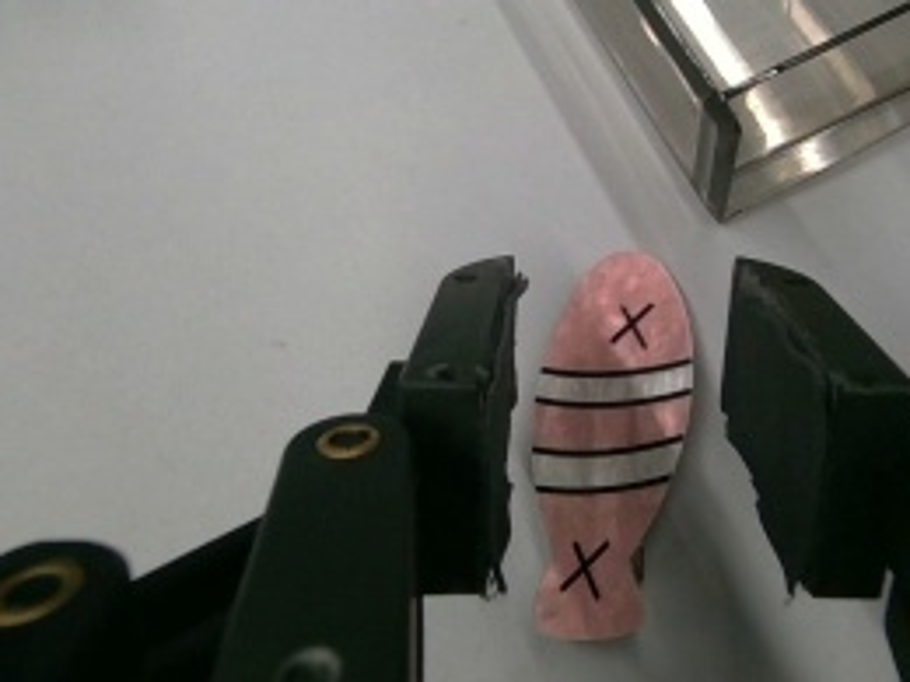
- Measure the width of the pink fish @ (614, 375) from the image.
- 0.021m
- Give me the range from the camera to the pink fish @ (614, 375).
- 0.114m
- What is the length of the pink fish @ (614, 375) at its widest or tallest, whichever is longer?
- 0.056m
